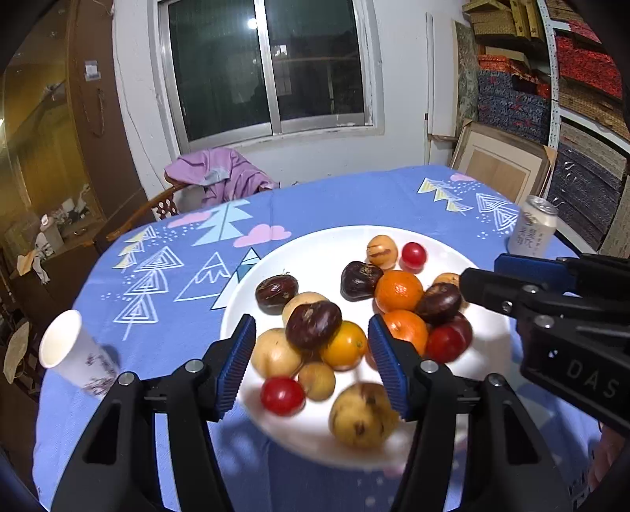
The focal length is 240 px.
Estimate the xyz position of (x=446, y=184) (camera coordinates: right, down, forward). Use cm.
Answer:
(28.9, -16.2, 44.3)

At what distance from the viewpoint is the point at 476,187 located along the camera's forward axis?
0.42 metres

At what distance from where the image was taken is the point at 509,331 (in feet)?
0.48

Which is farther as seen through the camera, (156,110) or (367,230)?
(156,110)

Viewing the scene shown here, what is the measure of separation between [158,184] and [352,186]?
3.822 feet

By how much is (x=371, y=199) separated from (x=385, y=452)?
0.39 metres

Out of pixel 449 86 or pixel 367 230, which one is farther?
pixel 449 86

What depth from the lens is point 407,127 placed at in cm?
117.8

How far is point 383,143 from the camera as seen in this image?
4.014 feet

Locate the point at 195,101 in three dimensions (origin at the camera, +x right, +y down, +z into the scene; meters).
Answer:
(-0.643, -0.877, 1.019)

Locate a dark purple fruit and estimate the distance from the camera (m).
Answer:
[313,323], 0.159 m

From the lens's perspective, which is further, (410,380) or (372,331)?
(372,331)

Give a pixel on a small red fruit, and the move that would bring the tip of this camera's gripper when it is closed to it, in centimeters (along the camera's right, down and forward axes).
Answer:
(414, 254), offset (11.2, -4.0, 11.6)

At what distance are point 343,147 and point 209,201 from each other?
0.76m

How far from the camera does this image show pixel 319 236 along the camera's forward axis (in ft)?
0.94

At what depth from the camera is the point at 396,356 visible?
8.3 cm

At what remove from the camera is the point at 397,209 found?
382 millimetres

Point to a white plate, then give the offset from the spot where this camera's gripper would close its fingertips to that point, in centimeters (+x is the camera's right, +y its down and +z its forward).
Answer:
(315, 252), offset (0.4, -4.3, 14.9)

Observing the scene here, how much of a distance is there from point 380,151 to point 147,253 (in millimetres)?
1274

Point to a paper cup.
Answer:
[75,357]

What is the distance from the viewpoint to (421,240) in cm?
26.5
